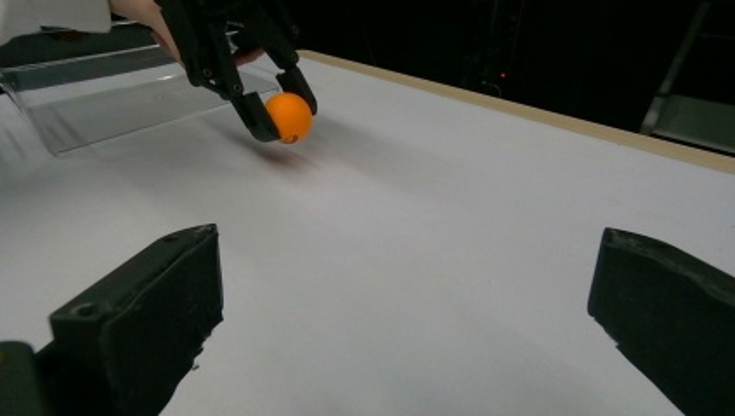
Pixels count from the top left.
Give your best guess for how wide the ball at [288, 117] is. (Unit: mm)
30
